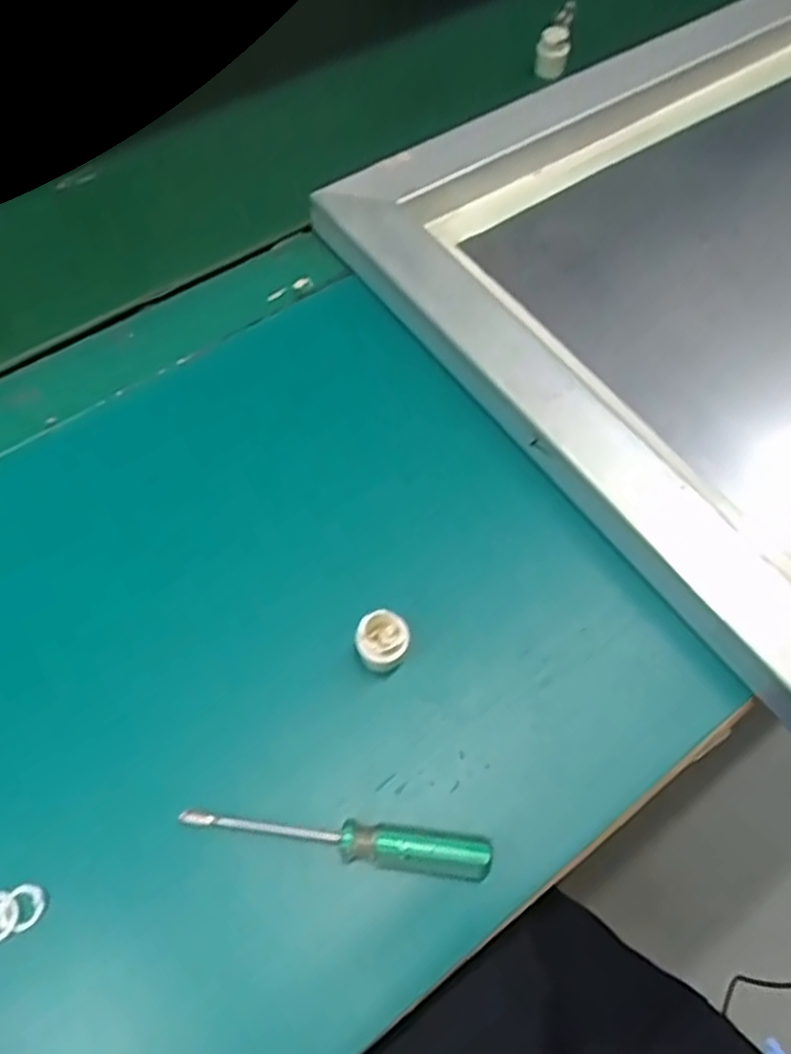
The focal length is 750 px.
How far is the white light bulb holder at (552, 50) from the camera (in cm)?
53.1
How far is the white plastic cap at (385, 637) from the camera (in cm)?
31.1
